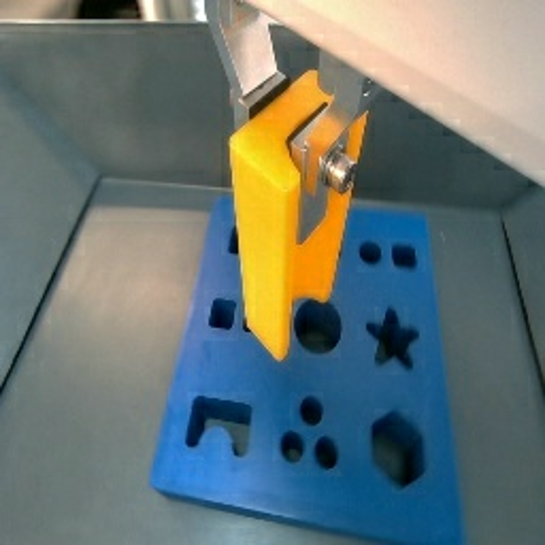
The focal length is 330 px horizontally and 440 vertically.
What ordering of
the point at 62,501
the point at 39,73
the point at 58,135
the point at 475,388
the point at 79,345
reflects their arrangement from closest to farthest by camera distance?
1. the point at 62,501
2. the point at 475,388
3. the point at 79,345
4. the point at 39,73
5. the point at 58,135

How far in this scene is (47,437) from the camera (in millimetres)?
320

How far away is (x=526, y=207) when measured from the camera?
15.11 inches

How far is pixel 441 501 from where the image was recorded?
0.771ft

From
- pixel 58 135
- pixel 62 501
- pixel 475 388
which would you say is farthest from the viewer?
pixel 58 135

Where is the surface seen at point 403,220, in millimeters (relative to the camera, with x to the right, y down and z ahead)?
(143, -41, 346)

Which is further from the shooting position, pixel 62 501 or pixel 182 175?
pixel 182 175

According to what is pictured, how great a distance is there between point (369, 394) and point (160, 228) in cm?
29.4

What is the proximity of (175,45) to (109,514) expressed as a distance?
1.158ft

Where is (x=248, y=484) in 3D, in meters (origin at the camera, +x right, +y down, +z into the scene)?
(-0.014, 0.119, 0.248)

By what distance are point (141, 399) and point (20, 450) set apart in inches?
4.62

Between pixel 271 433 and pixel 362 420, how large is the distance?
0.073 meters

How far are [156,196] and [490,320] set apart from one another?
16.38 inches

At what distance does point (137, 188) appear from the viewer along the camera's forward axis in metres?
0.462

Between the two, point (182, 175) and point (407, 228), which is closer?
point (407, 228)

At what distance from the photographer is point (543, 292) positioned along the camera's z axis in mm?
347

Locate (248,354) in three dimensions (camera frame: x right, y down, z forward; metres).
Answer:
(-0.016, 0.054, 0.292)

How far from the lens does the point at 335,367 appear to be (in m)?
0.282

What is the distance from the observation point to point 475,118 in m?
0.064

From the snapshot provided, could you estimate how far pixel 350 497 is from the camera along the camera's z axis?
240mm

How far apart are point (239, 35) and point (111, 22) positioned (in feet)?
1.035

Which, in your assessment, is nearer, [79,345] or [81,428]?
[81,428]

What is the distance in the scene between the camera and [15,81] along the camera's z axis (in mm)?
411
